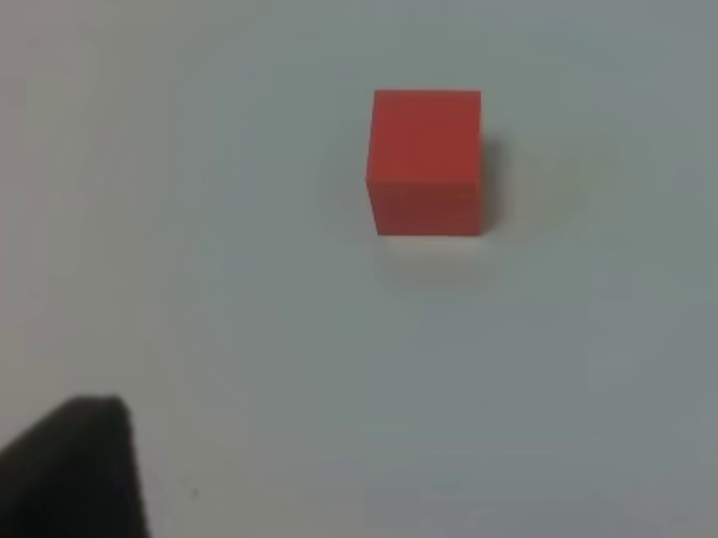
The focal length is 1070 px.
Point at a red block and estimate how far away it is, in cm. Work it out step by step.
Location: (425, 164)
Edge pixels: (424, 90), (424, 234)
Apparent span = 234 - 90 = 144 px
Physical span ~ 4.9 cm
Distance = focal length * physical span / apparent span = 1070 * 4.9 / 144 = 36.4 cm
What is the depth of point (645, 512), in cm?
31.2
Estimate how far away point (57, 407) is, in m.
0.33
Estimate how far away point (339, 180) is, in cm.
38.1
